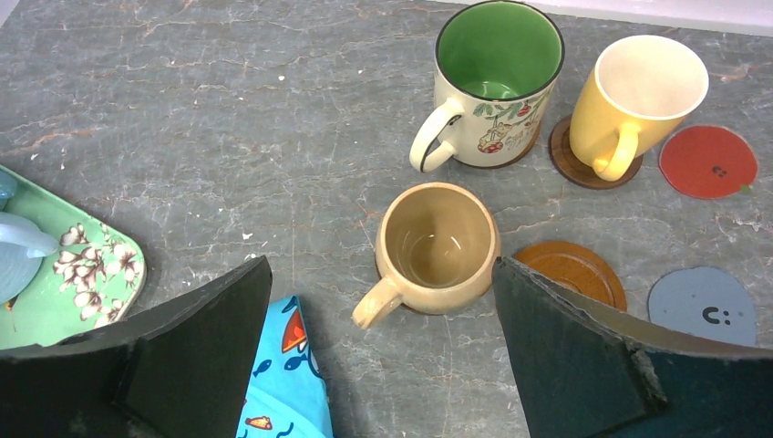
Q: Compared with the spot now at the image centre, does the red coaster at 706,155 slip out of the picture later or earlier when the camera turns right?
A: later
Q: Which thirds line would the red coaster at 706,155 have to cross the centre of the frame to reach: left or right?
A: left
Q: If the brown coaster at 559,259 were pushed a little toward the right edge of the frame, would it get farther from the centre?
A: yes
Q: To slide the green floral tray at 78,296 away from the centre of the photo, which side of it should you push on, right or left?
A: right
